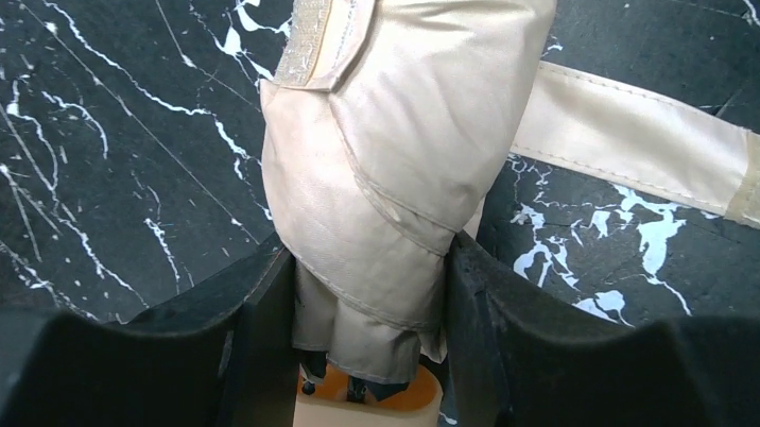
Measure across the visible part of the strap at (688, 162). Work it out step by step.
True size ≈ 2.7 cm
Edges: (676, 200), (705, 114)
Size in the image = sqrt((705 - 676)^2 + (200 - 114)^2) = 91 px
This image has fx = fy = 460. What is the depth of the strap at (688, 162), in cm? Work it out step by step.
Distance from the camera = focal length * true size / size in the image = 460 * 2.7 / 91 = 13.6 cm
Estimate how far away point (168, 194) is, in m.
0.179
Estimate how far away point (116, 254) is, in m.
0.187
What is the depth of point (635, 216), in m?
0.141
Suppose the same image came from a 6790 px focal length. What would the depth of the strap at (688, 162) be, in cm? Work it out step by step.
Distance from the camera = focal length * true size / size in the image = 6790 * 2.7 / 91 = 201.5 cm
